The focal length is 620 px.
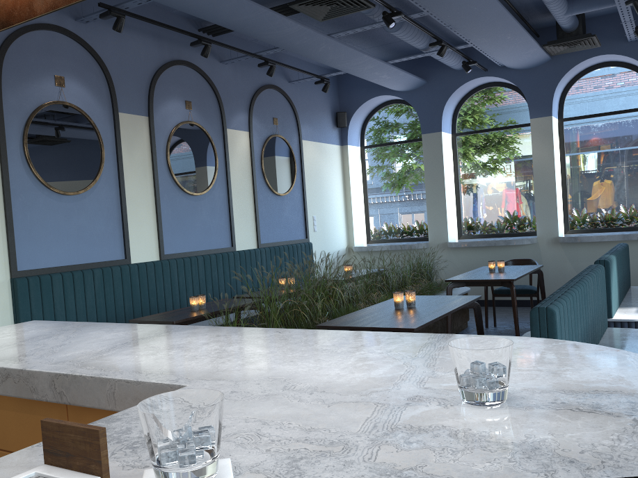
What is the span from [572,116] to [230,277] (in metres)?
5.44

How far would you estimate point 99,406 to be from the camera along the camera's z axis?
147 cm

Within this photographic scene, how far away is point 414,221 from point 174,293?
489 centimetres

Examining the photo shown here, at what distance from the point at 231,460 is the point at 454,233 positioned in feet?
30.1

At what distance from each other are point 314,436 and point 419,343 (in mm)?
698

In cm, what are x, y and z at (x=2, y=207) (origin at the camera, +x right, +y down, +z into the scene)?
(-261, -26, 506)

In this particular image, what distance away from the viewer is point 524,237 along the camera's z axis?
911cm

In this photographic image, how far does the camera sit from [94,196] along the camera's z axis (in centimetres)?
588

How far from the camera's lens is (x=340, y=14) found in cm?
609

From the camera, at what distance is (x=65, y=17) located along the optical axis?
5.69 metres

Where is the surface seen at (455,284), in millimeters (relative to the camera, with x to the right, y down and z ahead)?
(1393, 466, 6324)

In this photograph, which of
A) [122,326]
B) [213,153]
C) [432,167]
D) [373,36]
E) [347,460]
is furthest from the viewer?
[432,167]

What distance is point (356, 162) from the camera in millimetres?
10510

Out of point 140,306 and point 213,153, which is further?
point 213,153

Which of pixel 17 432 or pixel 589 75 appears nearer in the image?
pixel 17 432

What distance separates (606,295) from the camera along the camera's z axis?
4826mm

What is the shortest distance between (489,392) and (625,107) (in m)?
8.82

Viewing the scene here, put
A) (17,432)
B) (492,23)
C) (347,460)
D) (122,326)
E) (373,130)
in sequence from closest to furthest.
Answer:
(347,460), (17,432), (122,326), (492,23), (373,130)

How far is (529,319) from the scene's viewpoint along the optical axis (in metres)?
7.90

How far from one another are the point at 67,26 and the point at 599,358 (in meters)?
5.73

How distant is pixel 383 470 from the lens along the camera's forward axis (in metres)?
0.81

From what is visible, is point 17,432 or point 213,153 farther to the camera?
point 213,153

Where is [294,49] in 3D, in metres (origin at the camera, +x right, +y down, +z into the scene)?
(-0.27, -2.12, 6.93)
